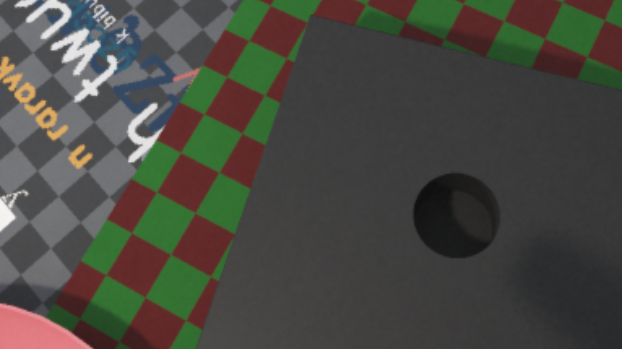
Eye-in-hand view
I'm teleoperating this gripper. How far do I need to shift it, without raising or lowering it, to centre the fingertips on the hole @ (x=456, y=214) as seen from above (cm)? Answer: 6 centimetres
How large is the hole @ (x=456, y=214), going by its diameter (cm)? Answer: 3 centimetres
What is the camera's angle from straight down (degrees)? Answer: 16 degrees
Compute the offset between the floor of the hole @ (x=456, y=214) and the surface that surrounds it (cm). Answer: 2 centimetres
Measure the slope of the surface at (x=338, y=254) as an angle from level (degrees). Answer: 0 degrees
